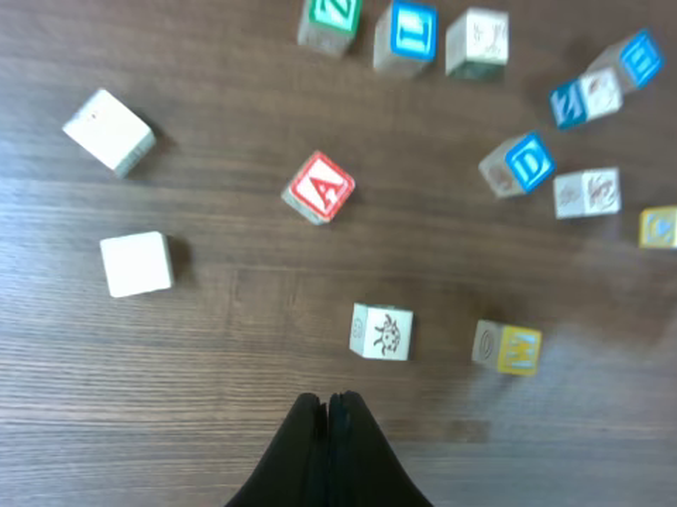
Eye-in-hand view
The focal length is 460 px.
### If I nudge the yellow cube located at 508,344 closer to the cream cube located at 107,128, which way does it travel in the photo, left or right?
left

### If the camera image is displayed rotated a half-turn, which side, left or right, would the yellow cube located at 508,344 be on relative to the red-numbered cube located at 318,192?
left

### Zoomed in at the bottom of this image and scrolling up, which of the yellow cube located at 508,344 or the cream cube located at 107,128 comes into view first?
the yellow cube

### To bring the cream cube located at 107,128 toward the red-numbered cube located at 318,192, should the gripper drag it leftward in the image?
no

